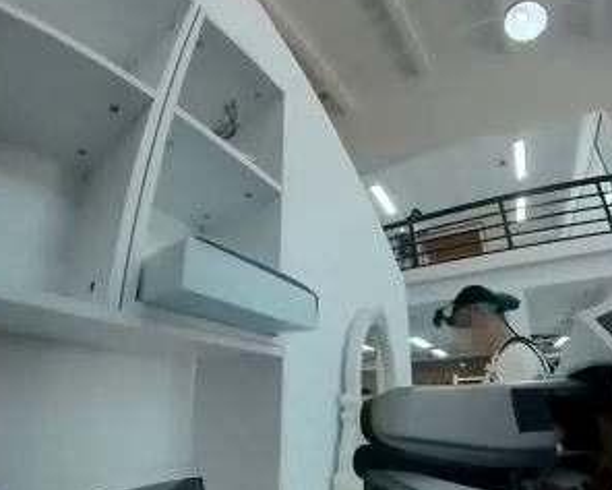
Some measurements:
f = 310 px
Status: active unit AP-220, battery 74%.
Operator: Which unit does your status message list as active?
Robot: AP-220
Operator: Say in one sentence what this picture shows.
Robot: A tilted indoor view shows white shelving with a pale box on one shelf, and a person in a dark cap to the right beneath an upper-level railing.
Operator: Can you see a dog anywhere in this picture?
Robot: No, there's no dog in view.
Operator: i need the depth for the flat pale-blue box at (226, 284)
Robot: 13.0 in
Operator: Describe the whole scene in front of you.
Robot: White built-in shelves fill the left side, with a pale box sticking out of one compartment and a small dark plant-like item on a shelf above it. On the right, a person wearing a dark cap is partly hidden behind grey and black equipment, near a white arched frame. Behind them is an upper level with a black railing and bright ceiling lights.
